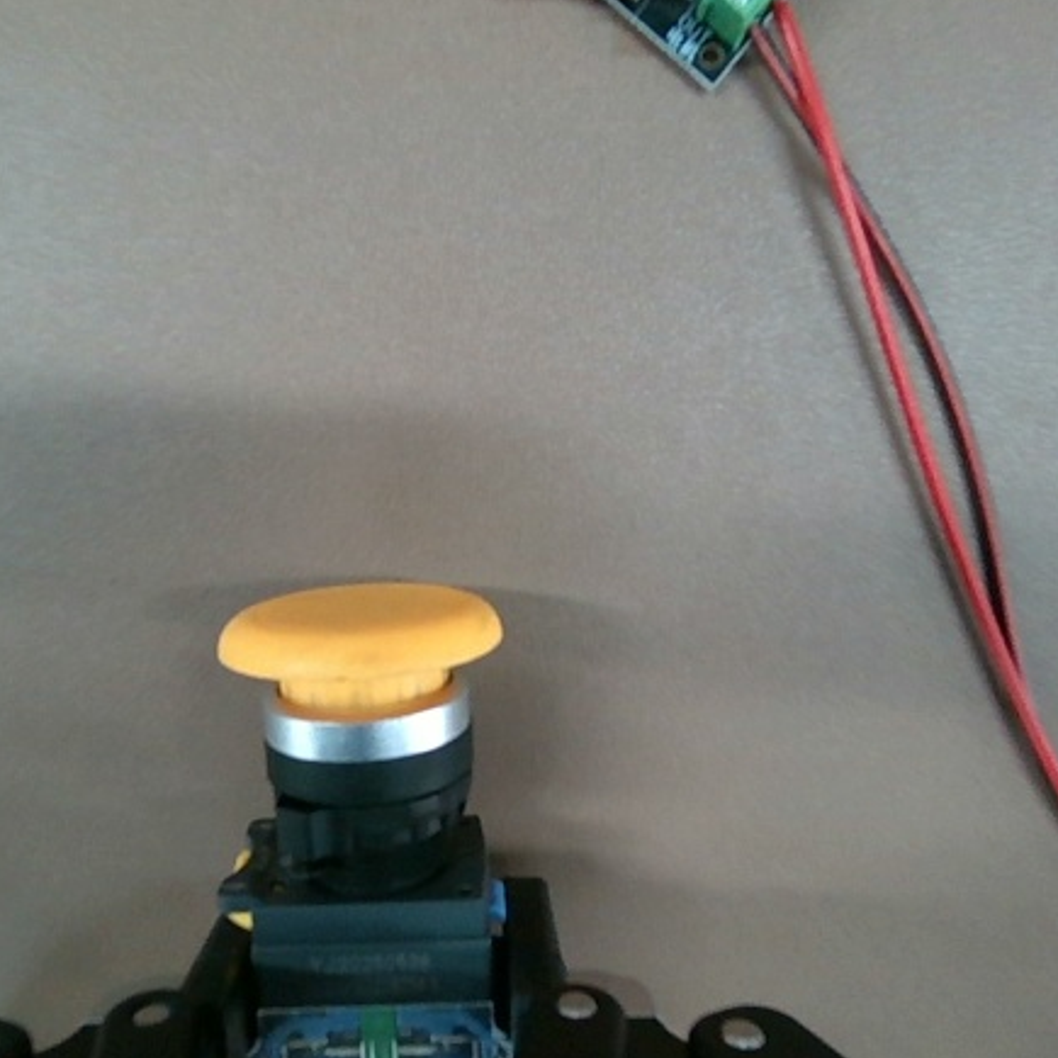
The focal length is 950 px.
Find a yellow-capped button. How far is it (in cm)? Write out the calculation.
Pixel: (358, 650)
Edge pixels: (222, 659), (499, 641)
Apparent size = sqrt((499 - 222)**2 + (659 - 641)**2) = 278 px
Actual size ~ 3.7 cm
Distance = focal length * actual size / apparent size = 950 * 3.7 / 278 = 12.6 cm
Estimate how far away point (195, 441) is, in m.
0.151
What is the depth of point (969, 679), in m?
0.152
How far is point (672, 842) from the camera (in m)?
0.159
